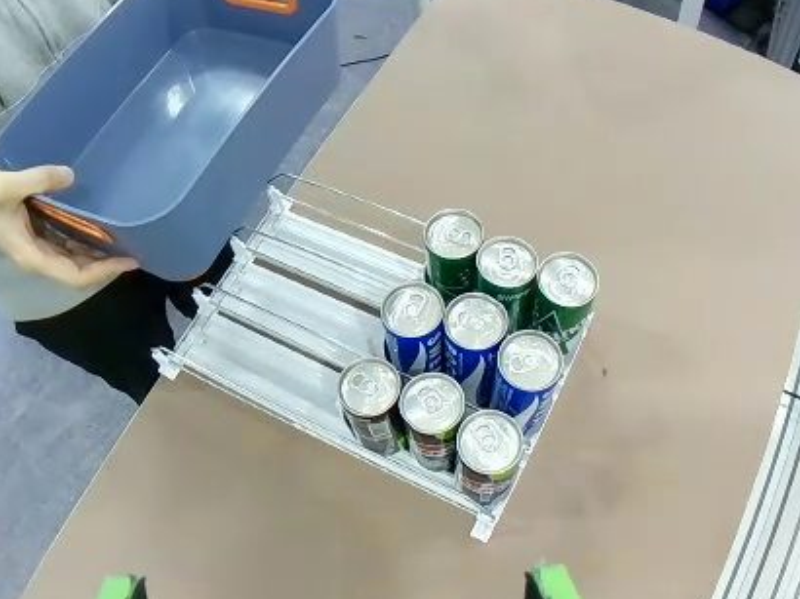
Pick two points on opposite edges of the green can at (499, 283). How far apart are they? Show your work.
Physical size ≈ 4.8 cm
Edge pixels: (477, 283), (533, 283)
Size in the image = 533 − 477 = 56 px
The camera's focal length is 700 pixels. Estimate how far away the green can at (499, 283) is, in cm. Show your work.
Distance = focal length × physical size / size in the image = 700 × 4.8 / 56 = 60.0 cm
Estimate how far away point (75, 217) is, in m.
0.463
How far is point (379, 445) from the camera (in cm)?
61.3
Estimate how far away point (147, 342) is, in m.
0.940
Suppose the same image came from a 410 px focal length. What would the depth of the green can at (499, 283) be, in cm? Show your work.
Distance = focal length × physical size / size in the image = 410 × 4.8 / 56 = 35.1 cm
